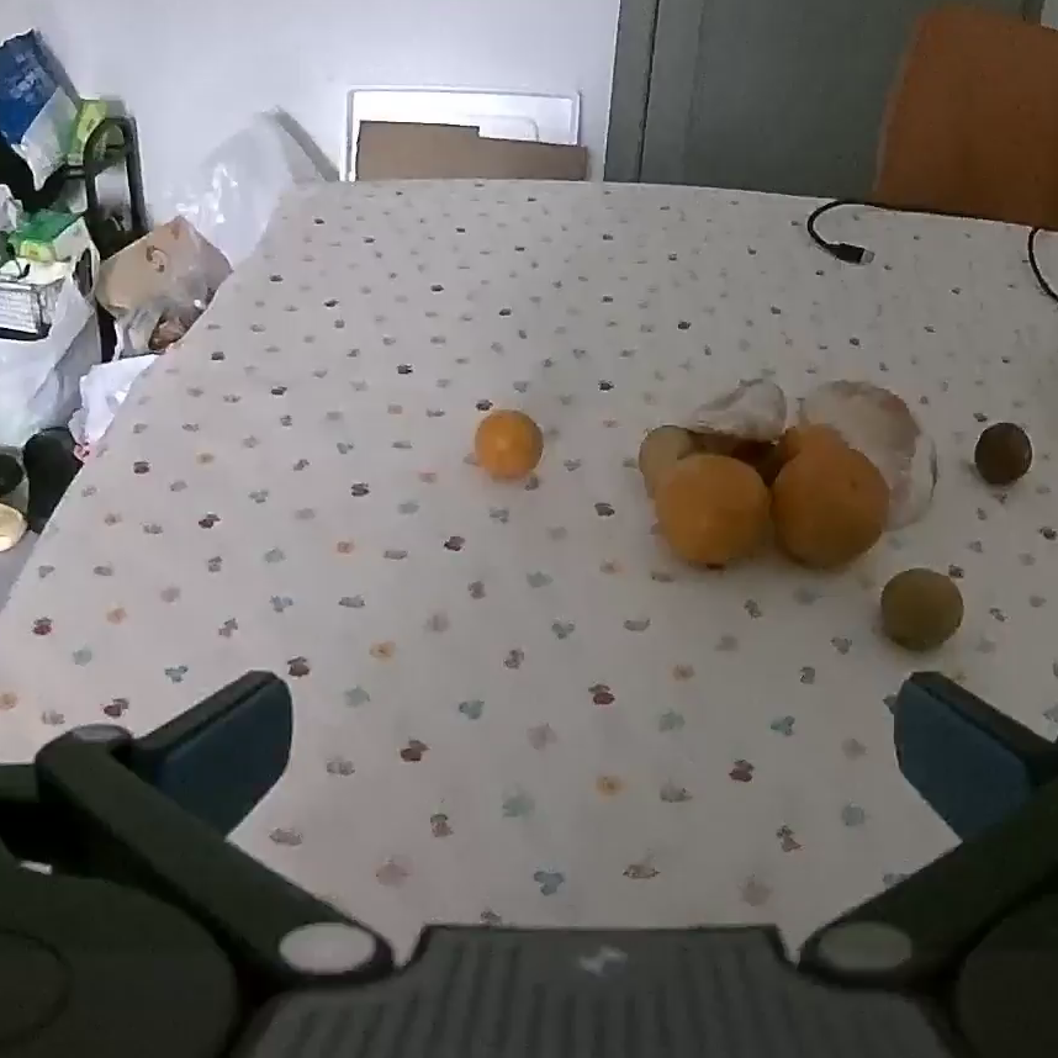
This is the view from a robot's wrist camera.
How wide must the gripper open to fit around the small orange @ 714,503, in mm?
~37 millimeters

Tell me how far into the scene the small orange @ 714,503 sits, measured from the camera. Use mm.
~293 millimeters

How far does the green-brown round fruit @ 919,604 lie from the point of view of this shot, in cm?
~27.5 centimeters

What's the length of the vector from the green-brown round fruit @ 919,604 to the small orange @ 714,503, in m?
~0.073 meters

